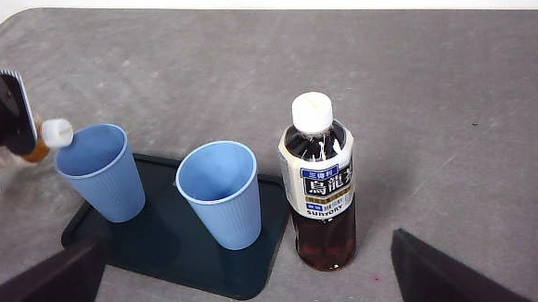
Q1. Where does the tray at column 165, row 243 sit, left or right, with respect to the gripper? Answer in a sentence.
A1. To center on the tray at column 165, row 243, the arm must translate left.

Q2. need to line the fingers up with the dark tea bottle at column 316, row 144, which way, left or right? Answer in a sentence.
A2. Relative to my fingers, the dark tea bottle at column 316, row 144 is on my right.

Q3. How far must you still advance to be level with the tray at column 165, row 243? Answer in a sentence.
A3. Moving straight along its axis, the tool tip reaches the level of the tray at column 165, row 243 after 0.315 m.

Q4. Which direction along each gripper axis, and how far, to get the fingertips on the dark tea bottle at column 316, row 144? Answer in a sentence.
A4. Move the gripper 0.052 m to the right, 0.046 m down and 0.197 m forward.

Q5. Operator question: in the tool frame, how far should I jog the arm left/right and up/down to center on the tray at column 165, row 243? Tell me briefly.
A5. It's 0.098 m to the left and 0.217 m down.

